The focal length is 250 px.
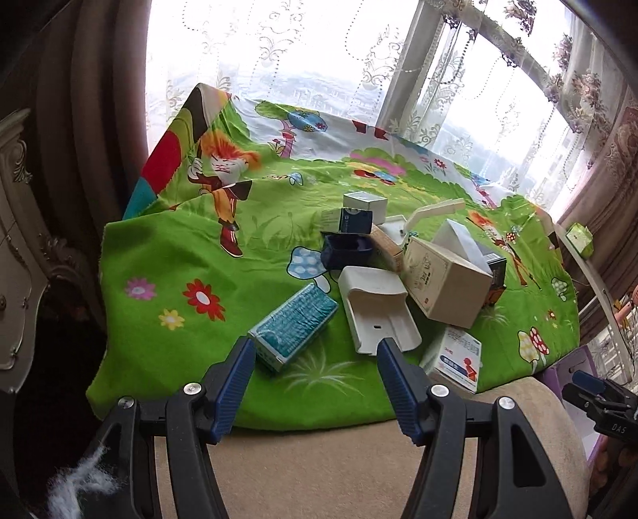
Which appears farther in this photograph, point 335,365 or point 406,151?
point 406,151

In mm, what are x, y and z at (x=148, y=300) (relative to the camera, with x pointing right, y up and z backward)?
(-114, -17, -141)

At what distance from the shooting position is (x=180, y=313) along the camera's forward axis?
14.6 cm

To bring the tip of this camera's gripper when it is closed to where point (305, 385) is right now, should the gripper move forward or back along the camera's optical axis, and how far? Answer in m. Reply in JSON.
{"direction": "forward", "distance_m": 0.031}

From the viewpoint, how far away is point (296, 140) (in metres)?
0.466

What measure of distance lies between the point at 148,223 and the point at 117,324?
86 millimetres

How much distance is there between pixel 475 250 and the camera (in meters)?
0.238

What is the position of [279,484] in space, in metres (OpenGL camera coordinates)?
(-0.020, -0.120, -0.104)

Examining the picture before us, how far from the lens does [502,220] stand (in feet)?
1.734

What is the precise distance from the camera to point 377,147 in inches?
21.88

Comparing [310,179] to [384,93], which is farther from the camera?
[384,93]

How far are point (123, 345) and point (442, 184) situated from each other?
713 millimetres

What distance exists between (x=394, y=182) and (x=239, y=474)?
545mm

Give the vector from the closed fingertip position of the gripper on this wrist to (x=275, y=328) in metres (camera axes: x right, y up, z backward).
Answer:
(-0.025, 0.000, -0.027)

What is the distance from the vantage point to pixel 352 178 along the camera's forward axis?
0.437 m

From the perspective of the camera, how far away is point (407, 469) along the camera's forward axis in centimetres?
11.5

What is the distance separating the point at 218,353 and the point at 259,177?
0.960 ft

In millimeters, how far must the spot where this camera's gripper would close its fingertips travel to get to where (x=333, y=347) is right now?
70

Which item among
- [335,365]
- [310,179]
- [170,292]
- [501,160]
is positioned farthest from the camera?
[501,160]

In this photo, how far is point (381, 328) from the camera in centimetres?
21.2

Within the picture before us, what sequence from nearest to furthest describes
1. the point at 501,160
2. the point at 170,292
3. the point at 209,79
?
1. the point at 170,292
2. the point at 209,79
3. the point at 501,160

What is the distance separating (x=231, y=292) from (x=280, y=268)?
5.7 cm

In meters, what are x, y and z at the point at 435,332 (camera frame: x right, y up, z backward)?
(0.121, -0.057, -0.222)

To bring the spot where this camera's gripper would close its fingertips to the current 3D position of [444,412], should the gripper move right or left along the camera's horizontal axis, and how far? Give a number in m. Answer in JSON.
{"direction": "right", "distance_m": 0.042}

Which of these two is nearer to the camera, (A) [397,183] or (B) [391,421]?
(B) [391,421]

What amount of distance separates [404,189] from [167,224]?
0.450m

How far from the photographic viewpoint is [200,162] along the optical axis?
11.23 inches
